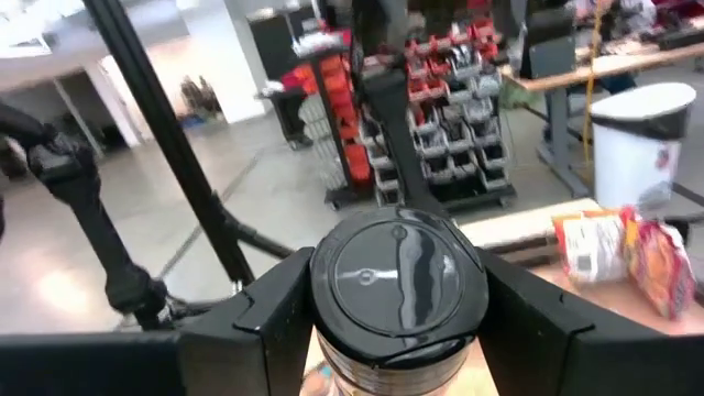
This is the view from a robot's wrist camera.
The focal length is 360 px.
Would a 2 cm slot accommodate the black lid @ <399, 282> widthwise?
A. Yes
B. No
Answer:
B
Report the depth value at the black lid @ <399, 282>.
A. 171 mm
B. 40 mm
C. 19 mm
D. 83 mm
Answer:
D
